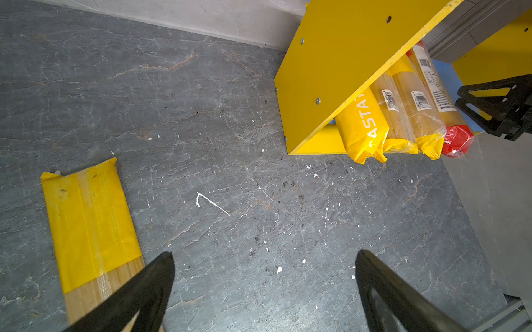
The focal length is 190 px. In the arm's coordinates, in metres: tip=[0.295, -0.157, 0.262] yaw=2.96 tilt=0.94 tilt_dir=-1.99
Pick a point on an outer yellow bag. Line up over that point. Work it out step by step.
Outer yellow bag: at (361, 121)
Going straight down, the gripper lands at: (218, 255)
Offset right in the image ≈ 0.167 m
Offset up in the image ≈ 0.161 m
Image right, in the arm's axes = (cos(yaw), sin(yaw)) = (cos(2.96), sin(2.96)) = (-0.984, 0.181)
Image up, in the arm's axes = (-sin(yaw), cos(yaw)) = (-0.181, -0.984)
Move = offset right · image right + offset up · image up = 0.167 · (-0.984, 0.181) + 0.161 · (-0.181, -0.984) = (-0.193, -0.128) m
New position = tip + move = (0.295, -0.157) + (-0.193, -0.128) = (0.102, -0.285) m
Length of the move = √((-0.193)² + (-0.128)²) = 0.232 m
Lined up to begin with (within 0.02 m)? 0.232 ≥ 0.02, so no
